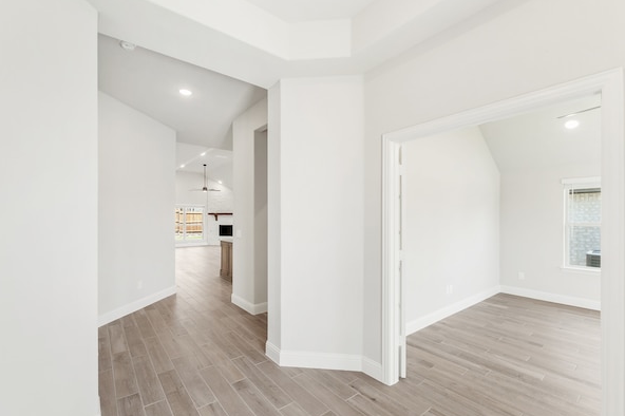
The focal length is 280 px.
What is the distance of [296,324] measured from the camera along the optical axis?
8.78 ft

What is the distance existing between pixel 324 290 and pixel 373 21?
2.33m

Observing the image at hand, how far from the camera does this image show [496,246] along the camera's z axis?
512 cm

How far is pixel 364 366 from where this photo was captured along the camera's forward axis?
2.51 m

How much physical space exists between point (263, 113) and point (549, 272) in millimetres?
5432

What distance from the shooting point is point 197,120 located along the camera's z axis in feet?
15.1

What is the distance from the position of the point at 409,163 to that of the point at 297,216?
1691 millimetres

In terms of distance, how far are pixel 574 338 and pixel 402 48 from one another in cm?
387

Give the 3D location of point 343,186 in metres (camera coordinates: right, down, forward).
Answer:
(0.30, -0.20, 2.63)

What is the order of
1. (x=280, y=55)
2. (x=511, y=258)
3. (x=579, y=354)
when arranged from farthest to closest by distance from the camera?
1. (x=511, y=258)
2. (x=579, y=354)
3. (x=280, y=55)

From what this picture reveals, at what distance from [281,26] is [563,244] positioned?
5500 mm

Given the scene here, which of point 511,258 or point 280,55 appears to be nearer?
point 280,55

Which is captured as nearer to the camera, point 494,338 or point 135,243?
point 494,338

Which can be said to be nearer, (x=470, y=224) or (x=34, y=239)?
(x=34, y=239)

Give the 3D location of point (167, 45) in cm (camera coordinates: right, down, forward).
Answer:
(-112, -124, 216)

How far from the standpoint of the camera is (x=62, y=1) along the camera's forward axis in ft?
5.24

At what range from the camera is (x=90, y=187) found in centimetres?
175

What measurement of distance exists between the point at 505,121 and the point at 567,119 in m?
0.75

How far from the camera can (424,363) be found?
8.79 feet

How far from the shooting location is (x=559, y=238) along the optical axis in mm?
4685

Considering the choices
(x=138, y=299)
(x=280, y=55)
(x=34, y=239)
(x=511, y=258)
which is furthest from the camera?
(x=511, y=258)

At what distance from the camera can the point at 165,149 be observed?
4860 mm

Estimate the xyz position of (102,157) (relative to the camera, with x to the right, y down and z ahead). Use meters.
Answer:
(-2.81, -0.66, 3.73)
